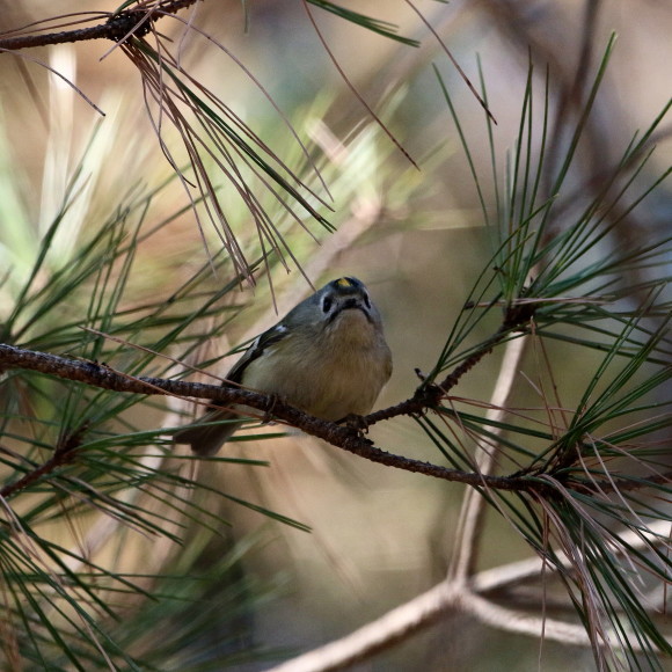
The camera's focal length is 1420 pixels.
Query: Please tell me the depth of the small bird as seen from the camera. (in cm)
Result: 44.9
Query: Please tell me the depth of pixel x=379, y=213 as seen from the camera. (in cm)
Result: 50.1
Query: pixel x=381, y=225 further than 40 centimeters from cam
Write 1 for yes and 0 for no.
Result: 1
Query: Looking at this photo, what's the depth of pixel x=275, y=291? (in cm)
Result: 47.6
Query: distance from camera to pixel x=612, y=150? (in cm)
Result: 58.8
